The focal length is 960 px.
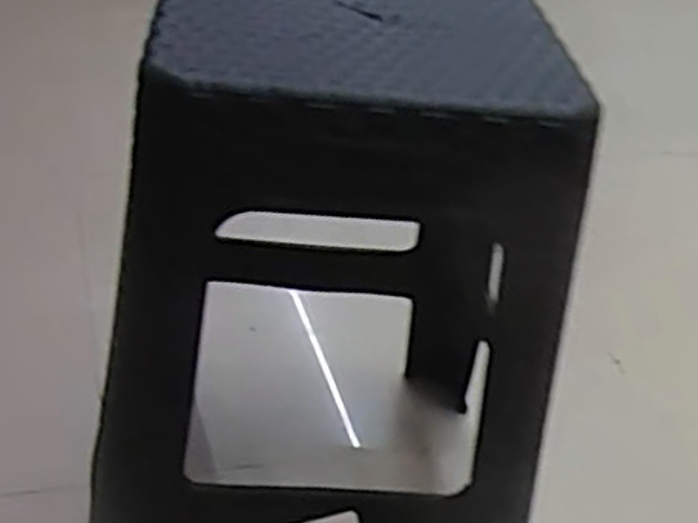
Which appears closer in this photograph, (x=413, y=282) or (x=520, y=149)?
(x=520, y=149)

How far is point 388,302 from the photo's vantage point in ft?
3.38

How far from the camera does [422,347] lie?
3.510 feet

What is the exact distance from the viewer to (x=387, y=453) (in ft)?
3.30

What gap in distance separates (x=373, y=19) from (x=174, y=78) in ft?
0.56

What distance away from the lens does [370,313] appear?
3.424ft

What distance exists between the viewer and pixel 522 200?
1.981ft

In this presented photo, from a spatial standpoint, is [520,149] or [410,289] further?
[410,289]

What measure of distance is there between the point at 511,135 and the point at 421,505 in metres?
0.29

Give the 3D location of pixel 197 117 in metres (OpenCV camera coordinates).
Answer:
(-0.091, -0.086, 0.574)

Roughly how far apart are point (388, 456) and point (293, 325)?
190mm

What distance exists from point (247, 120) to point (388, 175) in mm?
95

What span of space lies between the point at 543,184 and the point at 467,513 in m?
0.26

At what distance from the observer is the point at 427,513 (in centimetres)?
70.2

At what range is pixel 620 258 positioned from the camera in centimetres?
178.4

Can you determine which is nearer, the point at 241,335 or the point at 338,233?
the point at 338,233

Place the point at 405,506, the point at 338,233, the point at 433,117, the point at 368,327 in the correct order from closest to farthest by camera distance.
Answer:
the point at 433,117, the point at 405,506, the point at 338,233, the point at 368,327

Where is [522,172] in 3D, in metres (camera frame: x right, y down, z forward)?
(0.106, -0.054, 0.591)

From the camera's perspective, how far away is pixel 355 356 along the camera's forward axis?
1091 millimetres

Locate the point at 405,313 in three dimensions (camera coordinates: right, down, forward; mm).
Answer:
(62, 57, 1041)

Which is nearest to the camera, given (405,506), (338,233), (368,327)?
(405,506)

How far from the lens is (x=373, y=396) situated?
1.11 meters

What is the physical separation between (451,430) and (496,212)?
445 millimetres
